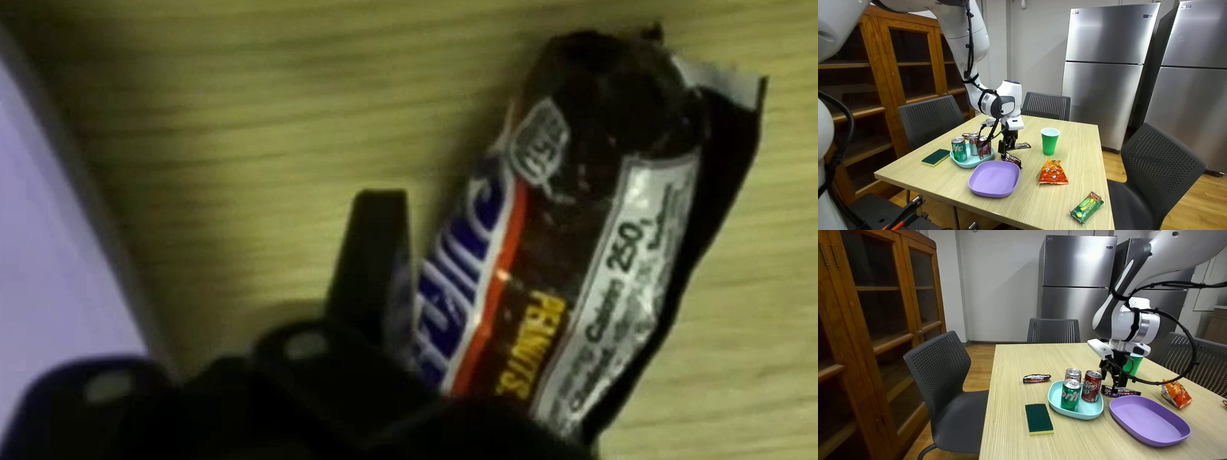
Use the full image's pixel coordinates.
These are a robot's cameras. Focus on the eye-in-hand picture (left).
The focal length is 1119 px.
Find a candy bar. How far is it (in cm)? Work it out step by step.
Pixel: (565, 224)
Opposite edges: (471, 169), (688, 280)
Span in the image = sqrt((688 - 471)^2 + (280 - 169)^2) = 244 px
Actual span: about 3.4 cm
Depth = focal length * actual span / span in the image = 1119 * 3.4 / 244 = 15.6 cm
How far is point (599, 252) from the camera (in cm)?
15.1
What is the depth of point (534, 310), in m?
0.154
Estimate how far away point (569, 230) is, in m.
0.151
